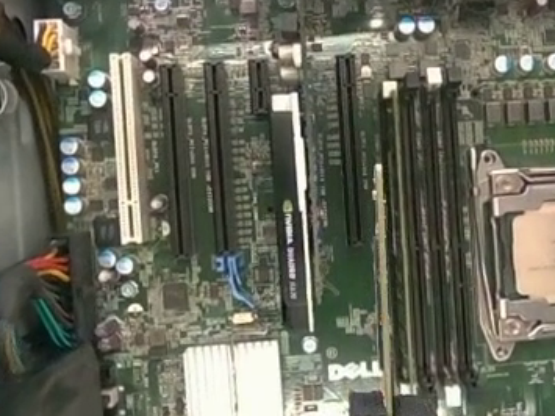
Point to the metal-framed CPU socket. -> 554,254
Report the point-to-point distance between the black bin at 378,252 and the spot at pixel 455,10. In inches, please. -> not found
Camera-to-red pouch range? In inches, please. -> no red pouch visible
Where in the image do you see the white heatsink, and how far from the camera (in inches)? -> 230,387, 11.5 inches
